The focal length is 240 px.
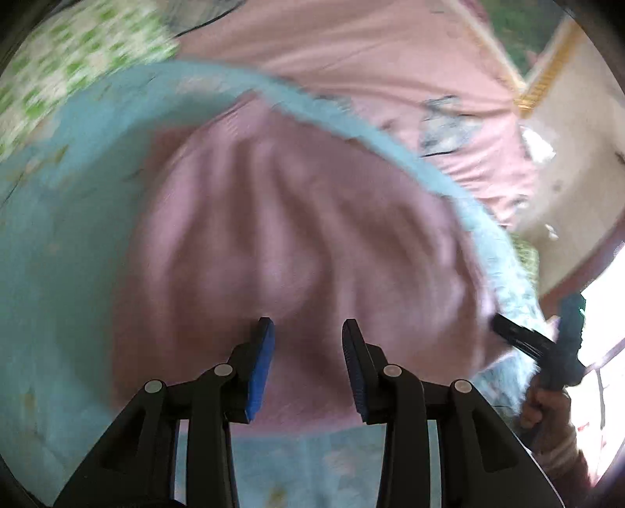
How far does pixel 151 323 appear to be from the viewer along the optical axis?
11.2 cm

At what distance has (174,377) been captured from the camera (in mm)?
105

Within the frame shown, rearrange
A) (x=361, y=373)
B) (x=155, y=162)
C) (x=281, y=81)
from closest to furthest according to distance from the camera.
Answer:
(x=361, y=373) < (x=155, y=162) < (x=281, y=81)

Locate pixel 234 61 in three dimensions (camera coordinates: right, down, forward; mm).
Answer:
(-121, -333, 283)

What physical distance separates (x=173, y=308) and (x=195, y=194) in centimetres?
8.6

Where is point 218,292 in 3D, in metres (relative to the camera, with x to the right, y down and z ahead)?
(-0.053, 0.017, 0.136)

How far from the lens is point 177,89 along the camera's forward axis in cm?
22.1

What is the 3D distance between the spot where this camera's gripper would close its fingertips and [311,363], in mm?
28

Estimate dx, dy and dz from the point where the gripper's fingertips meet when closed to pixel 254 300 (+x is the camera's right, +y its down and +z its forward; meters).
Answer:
(-0.032, -0.012, 0.013)

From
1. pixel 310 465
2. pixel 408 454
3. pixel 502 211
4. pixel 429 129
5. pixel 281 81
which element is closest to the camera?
pixel 408 454

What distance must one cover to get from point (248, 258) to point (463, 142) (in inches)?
26.73

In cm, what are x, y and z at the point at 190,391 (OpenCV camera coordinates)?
(-4.1, 4.5, 6.9)

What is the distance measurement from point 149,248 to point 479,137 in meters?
0.799

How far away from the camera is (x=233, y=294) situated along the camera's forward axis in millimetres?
140

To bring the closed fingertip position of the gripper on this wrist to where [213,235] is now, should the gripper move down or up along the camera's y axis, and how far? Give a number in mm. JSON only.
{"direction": "up", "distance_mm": 53}

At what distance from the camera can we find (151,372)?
0.101m

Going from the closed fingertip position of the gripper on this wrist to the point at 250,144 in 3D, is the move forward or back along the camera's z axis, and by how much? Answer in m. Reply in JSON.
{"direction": "forward", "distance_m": 0.079}

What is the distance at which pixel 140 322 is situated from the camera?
109 mm

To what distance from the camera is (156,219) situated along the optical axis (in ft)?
0.445

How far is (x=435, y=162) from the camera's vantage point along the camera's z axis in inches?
21.75

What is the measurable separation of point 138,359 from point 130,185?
141 mm

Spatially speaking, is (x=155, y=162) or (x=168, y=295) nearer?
(x=168, y=295)

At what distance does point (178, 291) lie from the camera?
126 mm

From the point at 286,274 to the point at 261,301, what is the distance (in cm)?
2.6

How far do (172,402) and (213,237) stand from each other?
11.1 cm

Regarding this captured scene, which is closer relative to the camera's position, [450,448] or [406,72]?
[450,448]
